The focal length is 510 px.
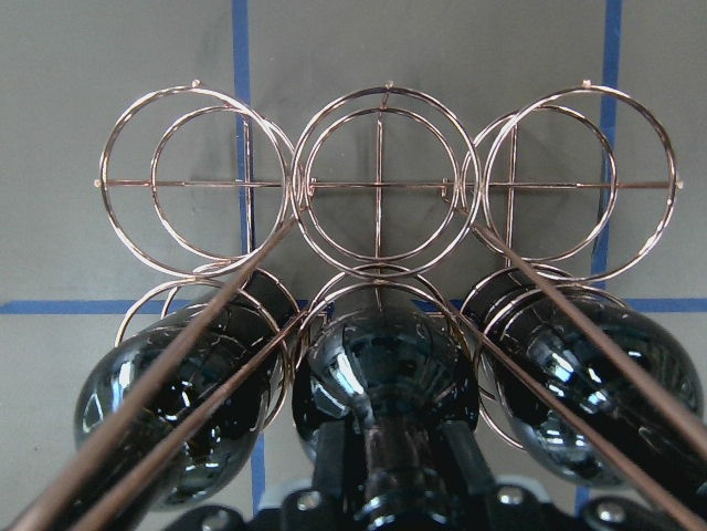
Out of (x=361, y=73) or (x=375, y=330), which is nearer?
(x=375, y=330)

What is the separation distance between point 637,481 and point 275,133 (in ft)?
0.923

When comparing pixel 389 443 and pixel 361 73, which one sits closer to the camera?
pixel 389 443

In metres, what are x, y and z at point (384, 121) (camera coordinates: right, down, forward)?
(0.016, -0.093, 0.336)

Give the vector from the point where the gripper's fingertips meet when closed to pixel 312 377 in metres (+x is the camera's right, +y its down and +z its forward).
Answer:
(-0.029, -0.016, 0.033)

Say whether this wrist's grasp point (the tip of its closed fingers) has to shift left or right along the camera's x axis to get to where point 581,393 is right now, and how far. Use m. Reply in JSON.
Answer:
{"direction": "right", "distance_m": 0.069}

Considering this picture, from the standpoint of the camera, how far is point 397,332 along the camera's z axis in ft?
0.624

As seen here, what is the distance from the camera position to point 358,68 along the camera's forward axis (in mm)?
331

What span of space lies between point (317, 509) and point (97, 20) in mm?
347

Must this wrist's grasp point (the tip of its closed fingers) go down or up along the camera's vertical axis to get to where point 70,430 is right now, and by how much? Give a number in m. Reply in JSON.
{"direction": "down", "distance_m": 0.066}

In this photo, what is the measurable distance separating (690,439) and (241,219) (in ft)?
0.933

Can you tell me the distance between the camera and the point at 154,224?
35.2 centimetres

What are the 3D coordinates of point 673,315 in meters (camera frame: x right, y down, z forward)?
(0.217, 0.037, 0.352)

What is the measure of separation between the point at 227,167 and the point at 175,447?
218 mm

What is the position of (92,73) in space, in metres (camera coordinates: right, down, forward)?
(-0.178, -0.125, 0.337)

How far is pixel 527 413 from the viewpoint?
0.668ft

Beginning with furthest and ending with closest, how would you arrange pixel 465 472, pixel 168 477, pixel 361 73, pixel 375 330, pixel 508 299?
pixel 361 73
pixel 508 299
pixel 375 330
pixel 168 477
pixel 465 472

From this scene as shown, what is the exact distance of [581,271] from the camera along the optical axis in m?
0.349

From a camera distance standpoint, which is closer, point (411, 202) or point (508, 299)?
point (508, 299)

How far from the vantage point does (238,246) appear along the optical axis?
0.353m

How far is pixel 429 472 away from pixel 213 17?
0.315 meters

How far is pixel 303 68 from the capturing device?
332mm

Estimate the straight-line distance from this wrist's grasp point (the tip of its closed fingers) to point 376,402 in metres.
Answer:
0.017

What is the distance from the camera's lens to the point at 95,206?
0.351 metres

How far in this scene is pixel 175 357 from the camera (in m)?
0.188

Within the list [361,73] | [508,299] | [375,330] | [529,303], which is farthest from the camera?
[361,73]

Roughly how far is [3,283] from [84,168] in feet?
0.342
